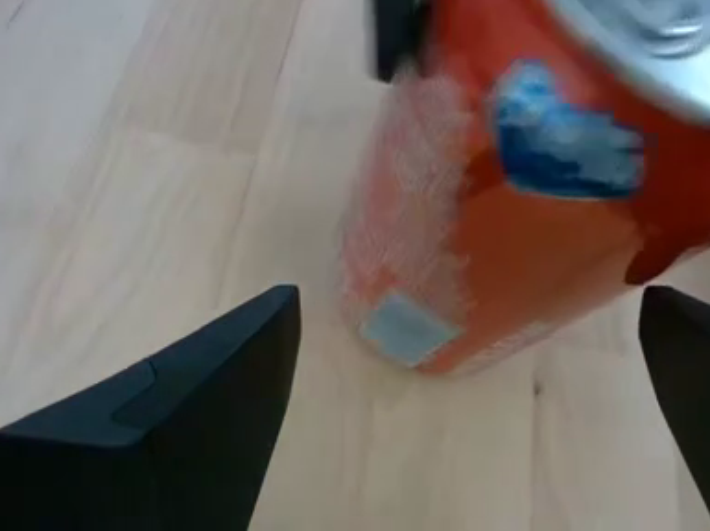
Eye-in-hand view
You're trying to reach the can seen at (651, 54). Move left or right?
right
